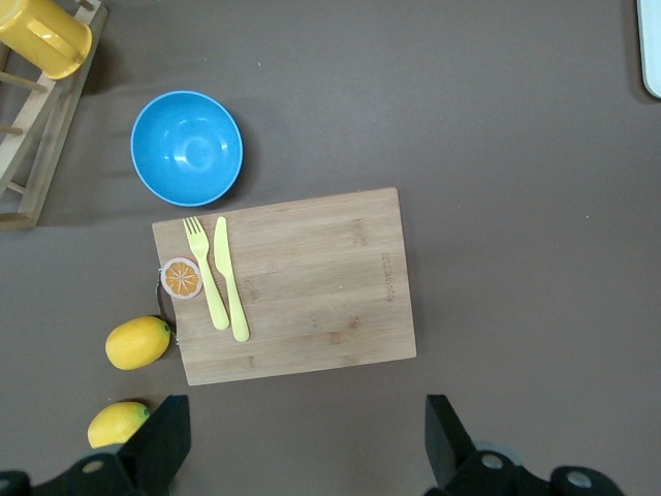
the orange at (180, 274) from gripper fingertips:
0.427 metres.
